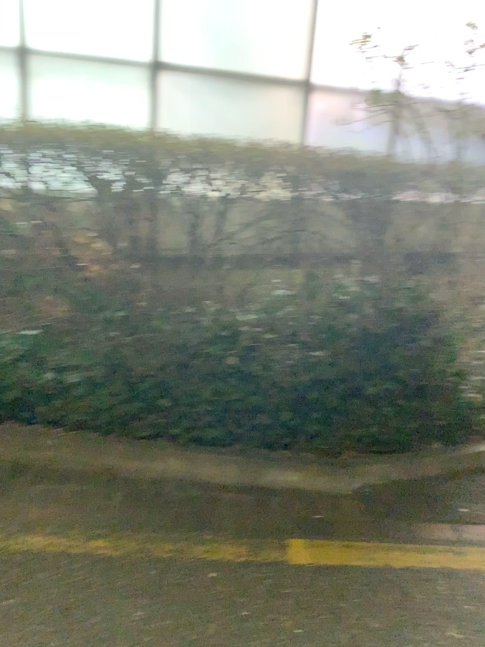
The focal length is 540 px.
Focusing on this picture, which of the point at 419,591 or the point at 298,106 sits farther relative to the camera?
the point at 298,106

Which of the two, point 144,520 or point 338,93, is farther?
point 338,93

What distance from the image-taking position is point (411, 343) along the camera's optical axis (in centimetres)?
246

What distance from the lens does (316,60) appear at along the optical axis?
138 inches

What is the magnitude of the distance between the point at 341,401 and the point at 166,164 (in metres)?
1.33

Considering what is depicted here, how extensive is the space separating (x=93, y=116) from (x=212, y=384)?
5.90 ft

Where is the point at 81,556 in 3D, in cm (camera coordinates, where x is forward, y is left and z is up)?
(201, 60, -89)

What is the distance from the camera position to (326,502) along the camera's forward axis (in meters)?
2.44

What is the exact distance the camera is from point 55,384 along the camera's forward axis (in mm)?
2660

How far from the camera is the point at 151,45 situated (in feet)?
10.4

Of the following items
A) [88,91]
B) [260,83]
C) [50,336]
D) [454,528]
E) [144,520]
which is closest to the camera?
[144,520]

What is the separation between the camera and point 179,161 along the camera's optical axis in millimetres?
2170

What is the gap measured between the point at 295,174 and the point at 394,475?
1513 mm

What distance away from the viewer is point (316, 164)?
7.17ft

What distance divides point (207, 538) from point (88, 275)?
1227 millimetres

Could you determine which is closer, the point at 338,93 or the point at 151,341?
the point at 151,341

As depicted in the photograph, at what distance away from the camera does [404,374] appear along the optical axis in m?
2.53

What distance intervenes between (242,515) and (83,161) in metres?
1.62

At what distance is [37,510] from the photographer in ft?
7.31

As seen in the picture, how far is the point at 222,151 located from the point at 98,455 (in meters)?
1.53

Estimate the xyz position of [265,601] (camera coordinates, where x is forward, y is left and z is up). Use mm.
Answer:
(1882, -83, -998)

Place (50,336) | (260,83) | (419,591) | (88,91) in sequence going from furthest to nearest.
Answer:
(260,83)
(88,91)
(50,336)
(419,591)

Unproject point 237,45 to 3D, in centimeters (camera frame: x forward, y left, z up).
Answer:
(335, 3, 169)
